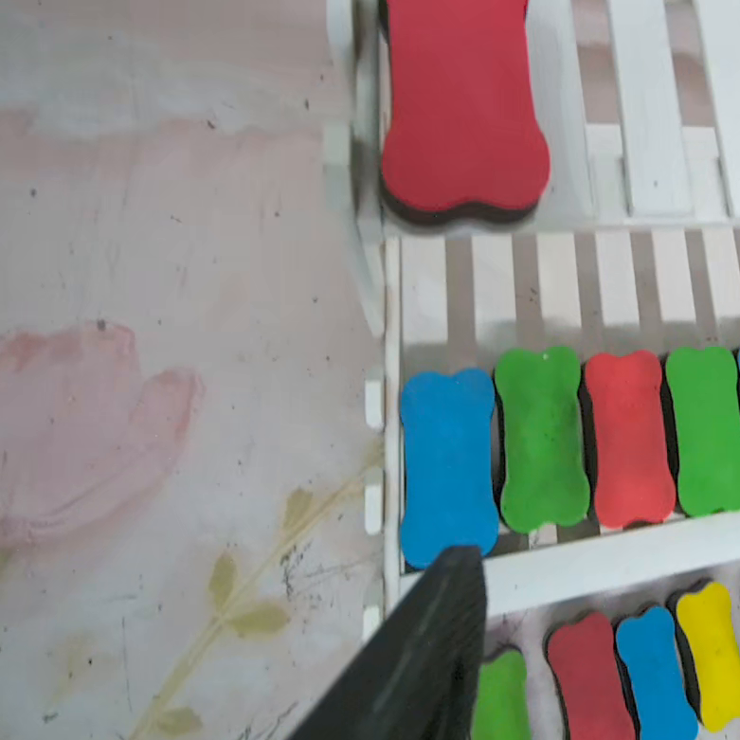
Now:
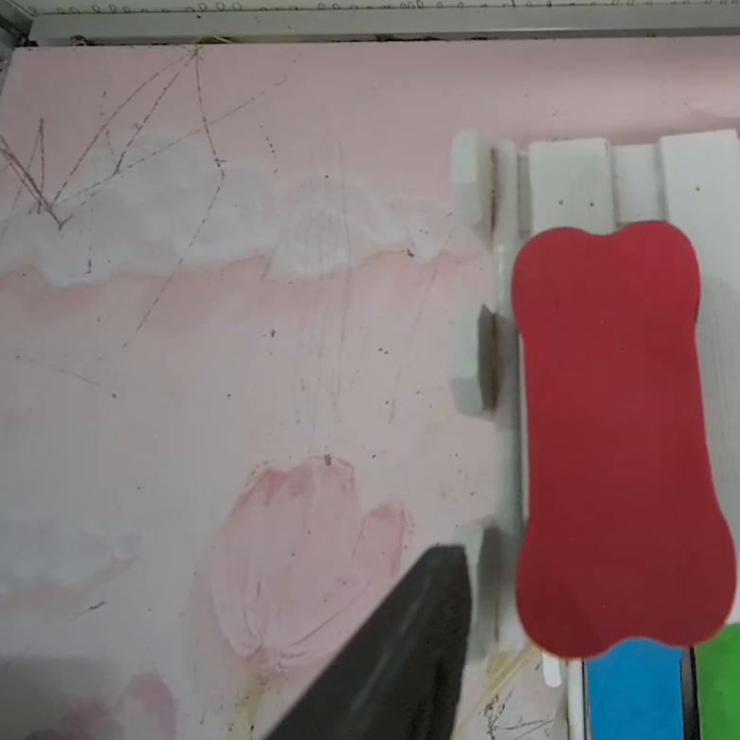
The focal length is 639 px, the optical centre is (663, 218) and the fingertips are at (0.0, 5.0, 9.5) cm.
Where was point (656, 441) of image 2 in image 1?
[492, 84]
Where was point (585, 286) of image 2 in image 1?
out of view
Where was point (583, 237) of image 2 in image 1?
out of view
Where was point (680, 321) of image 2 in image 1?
[513, 13]
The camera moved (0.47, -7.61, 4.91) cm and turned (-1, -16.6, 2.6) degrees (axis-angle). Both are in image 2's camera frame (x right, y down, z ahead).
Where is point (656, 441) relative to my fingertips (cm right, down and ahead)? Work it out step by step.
Same point in image 1: (492, 84)
Lens distortion: small
Corrected for the turn = (492, 84) rotated by (1, 16.6, -2.6) degrees = (675, 81)
Parallax in y = 81 - 441 = -360 px
Pixels from centre = 81 - 218 = -137 px
Depth = (focal length * move down - pixels from centre * move ahead) / parallax = (639 * (-7.61) - (-137) * 4.91) / (-360) = (-4862.79 - (-672.67)) / (-360) = -4190.12 / (-360) = 11.6 cm
Right of the camera ≈ -0.1 cm
Down from the camera ≈ 3.8 cm
Offset = (right, down, depth) - fingertips = (-0.1, 3.8, 11.6) - (0.0, 5.0, 9.5) = (-0.1, -1.2, 2.1) cm
If I closed now, would that point be between the fingertips? no
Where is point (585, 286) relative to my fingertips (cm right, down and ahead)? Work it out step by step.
Same point in image 1: out of view, so can't triangulate
Depth by eye ≈ 12.5 cm
Right of the camera = (x - centre x) * depth / focal length = (585 - 663) * 12.5 / 639 = -1.5 cm
Down from the camera = (y - centre y) * depth / focal length = (286 - 218) * 12.5 / 639 = 1.3 cm
Offset = (right, down, depth) - fingertips = (-1.5, 1.3, 12.5) - (0.0, 5.0, 9.5) = (-1.5, -3.7, 3.0) cm
If I closed now, would that point be between the fingertips? no
